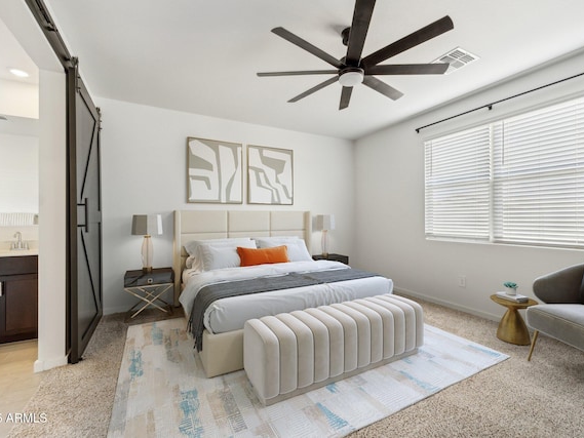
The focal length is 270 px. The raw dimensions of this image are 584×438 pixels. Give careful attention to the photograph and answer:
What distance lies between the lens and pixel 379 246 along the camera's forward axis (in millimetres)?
4698

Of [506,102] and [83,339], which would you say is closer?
[83,339]

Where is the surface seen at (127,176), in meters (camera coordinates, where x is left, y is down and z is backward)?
(2.15, -0.55, -3.60)

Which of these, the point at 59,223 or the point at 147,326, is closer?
the point at 59,223

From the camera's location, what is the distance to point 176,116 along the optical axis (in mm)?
3846

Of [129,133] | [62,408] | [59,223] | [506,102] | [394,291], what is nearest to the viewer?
[62,408]

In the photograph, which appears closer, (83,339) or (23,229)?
(83,339)

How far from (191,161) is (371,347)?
10.8ft

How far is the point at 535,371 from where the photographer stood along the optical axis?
2.02m

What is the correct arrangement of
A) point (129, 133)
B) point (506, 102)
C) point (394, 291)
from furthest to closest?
1. point (394, 291)
2. point (129, 133)
3. point (506, 102)

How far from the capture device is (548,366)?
208cm

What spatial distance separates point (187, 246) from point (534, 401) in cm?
375

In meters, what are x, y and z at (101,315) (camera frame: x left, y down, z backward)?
(2.33, 1.18, -3.37)

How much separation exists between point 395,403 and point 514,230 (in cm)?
243

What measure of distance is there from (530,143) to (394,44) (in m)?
2.14

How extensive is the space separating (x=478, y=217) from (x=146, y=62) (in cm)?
410

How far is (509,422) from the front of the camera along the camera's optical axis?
1.54 metres

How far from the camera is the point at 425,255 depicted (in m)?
3.88

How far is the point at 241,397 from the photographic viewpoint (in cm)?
183

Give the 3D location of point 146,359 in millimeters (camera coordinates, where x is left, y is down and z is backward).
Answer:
(1245, 1206, -2344)

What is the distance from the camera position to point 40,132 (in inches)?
87.7

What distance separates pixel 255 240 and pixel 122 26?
2.68m

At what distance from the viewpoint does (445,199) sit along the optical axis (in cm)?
365
